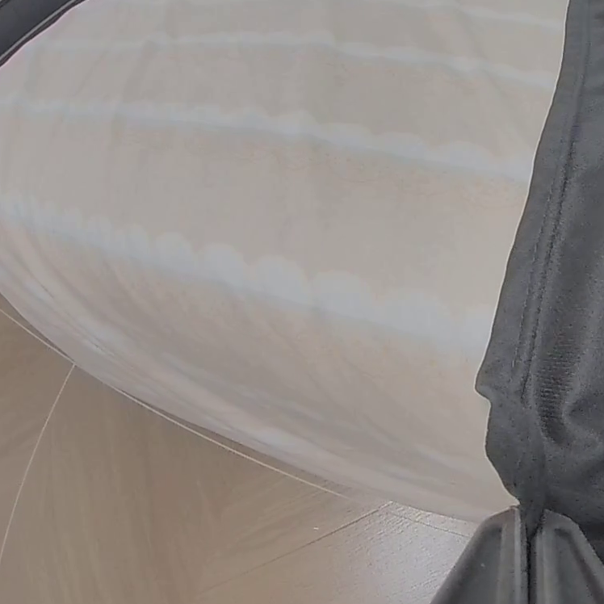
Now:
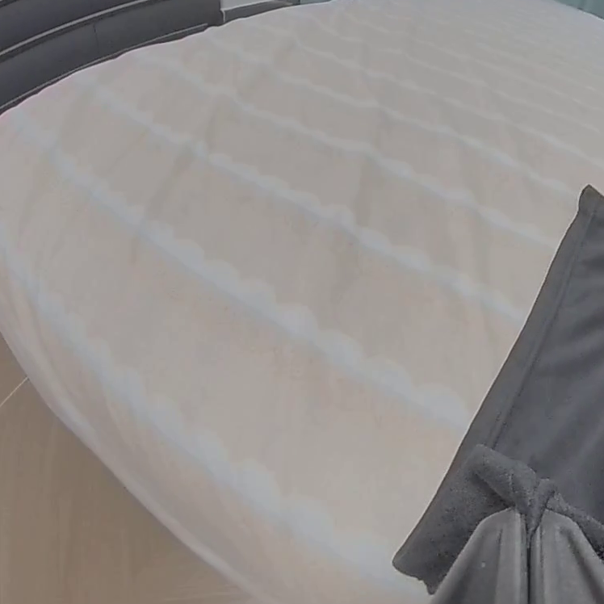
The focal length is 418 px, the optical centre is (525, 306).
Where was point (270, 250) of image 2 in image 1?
[253, 82]
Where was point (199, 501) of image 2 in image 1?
[225, 330]
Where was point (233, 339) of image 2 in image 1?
[231, 158]
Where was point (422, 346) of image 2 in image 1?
[432, 114]
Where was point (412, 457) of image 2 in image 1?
[444, 207]
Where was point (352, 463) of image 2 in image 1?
[379, 226]
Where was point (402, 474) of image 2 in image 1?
[437, 224]
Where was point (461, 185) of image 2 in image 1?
out of view
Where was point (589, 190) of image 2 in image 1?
out of view
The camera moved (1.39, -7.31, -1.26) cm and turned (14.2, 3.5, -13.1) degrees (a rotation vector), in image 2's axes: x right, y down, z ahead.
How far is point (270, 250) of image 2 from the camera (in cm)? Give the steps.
Same point in image 1: (253, 82)
Lens distortion: too large to triangulate
Depth: about 21.8 cm
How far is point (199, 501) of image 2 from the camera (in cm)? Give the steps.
Same point in image 1: (225, 330)
Lens distortion: too large to triangulate
Depth: about 15.1 cm
